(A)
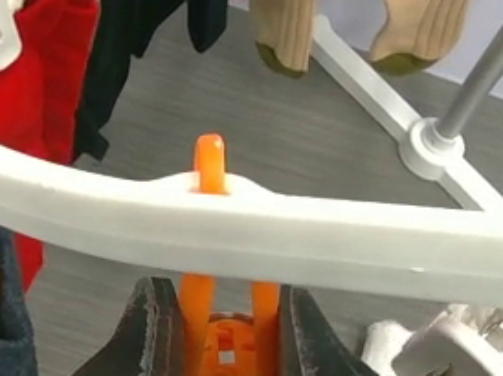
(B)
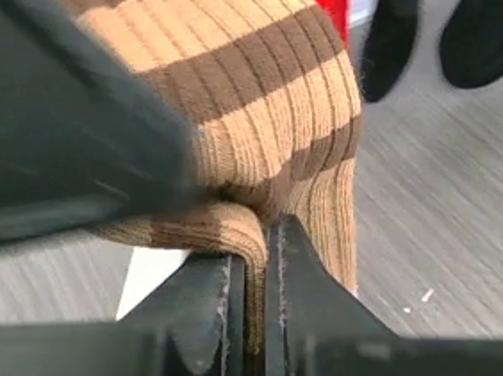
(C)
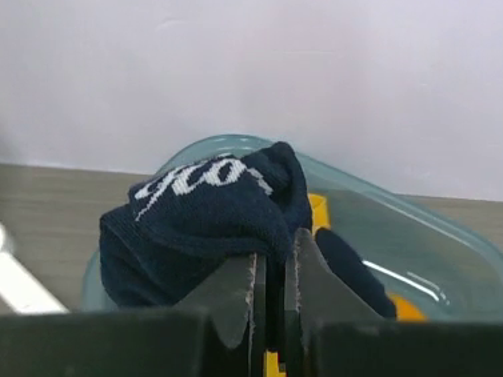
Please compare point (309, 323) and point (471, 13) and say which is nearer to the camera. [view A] Point (309, 323)
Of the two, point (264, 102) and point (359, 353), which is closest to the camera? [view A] Point (359, 353)
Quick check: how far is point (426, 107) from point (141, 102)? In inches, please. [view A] 11.5 inches
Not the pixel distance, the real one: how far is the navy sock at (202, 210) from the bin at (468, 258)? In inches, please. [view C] 16.5 inches
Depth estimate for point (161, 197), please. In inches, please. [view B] 3.5 inches
